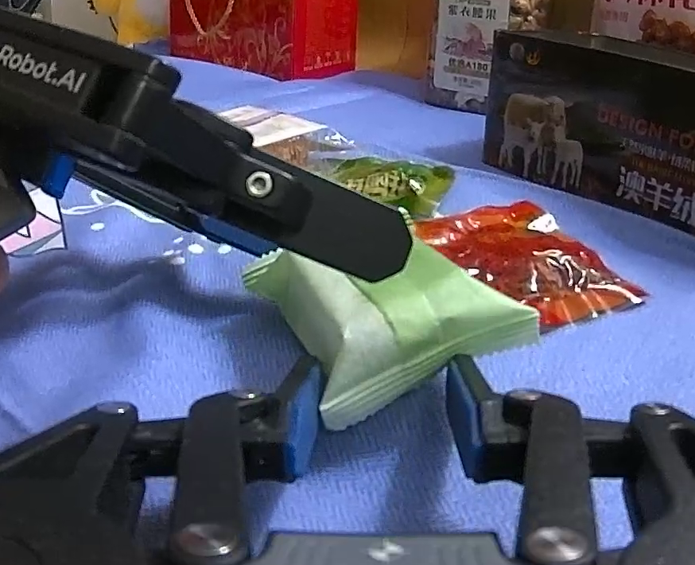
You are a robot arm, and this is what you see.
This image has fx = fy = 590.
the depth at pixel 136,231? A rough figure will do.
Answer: roughly 0.27 m
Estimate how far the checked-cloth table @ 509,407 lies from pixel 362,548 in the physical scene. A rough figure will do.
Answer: I don't see the checked-cloth table anywhere in the frame.
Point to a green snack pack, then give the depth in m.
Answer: 398,323, 0.14 m
